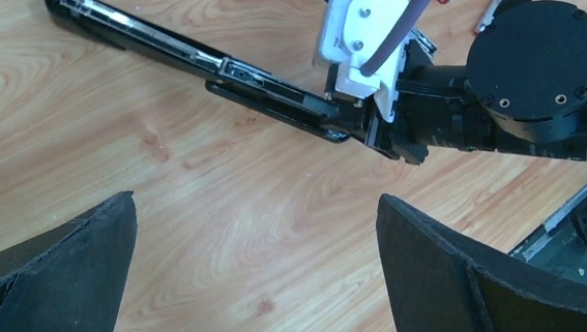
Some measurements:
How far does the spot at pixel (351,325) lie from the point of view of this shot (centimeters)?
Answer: 43.5
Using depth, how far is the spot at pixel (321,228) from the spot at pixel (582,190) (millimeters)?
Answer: 405
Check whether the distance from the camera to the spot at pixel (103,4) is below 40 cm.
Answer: yep
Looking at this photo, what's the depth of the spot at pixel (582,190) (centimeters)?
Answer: 62.0
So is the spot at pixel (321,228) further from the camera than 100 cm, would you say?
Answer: nope
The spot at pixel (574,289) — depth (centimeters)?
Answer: 8.2
